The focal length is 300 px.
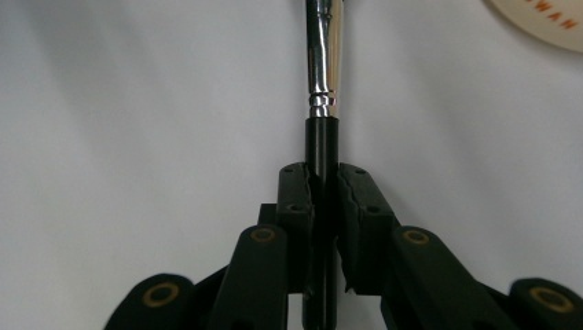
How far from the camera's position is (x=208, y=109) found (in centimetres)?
12.0

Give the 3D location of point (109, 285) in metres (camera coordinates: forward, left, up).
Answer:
(0.115, 0.070, -0.047)

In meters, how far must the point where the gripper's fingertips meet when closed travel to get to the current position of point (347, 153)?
0.017

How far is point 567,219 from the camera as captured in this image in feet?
0.347

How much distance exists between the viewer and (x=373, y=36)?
11.8cm

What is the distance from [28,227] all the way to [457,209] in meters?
0.167

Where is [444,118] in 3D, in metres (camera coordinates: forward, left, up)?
(0.113, -0.058, 0.017)

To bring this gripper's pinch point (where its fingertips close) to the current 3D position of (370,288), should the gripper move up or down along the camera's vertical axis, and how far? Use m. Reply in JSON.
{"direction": "down", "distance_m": 0.023}

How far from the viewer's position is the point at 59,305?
0.115 metres

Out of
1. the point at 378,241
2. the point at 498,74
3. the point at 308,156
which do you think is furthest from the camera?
the point at 498,74

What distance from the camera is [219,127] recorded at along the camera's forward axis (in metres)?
0.119

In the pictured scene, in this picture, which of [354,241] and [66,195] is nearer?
[354,241]

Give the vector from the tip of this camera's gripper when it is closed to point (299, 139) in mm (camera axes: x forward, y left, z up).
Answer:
(4, 6, 16)

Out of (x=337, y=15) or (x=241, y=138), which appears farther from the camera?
(x=241, y=138)

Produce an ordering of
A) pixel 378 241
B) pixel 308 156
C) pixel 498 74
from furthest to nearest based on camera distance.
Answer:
pixel 498 74 → pixel 308 156 → pixel 378 241

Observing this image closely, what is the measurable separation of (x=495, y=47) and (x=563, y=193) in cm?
5.9

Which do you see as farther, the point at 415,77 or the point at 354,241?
the point at 415,77

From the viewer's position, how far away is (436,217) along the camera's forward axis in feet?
0.358

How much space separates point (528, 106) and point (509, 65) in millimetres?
17

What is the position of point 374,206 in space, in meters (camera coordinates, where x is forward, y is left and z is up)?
(0.071, -0.020, -0.010)

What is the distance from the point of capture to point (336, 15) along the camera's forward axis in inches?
3.78

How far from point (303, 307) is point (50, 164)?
11.6 centimetres

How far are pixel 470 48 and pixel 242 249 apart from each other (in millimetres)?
115

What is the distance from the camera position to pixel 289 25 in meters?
0.121

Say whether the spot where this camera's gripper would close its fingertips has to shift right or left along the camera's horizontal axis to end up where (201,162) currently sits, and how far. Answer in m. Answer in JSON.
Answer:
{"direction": "left", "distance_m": 0.044}

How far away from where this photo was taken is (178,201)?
4.59 inches

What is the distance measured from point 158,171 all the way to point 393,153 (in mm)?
92
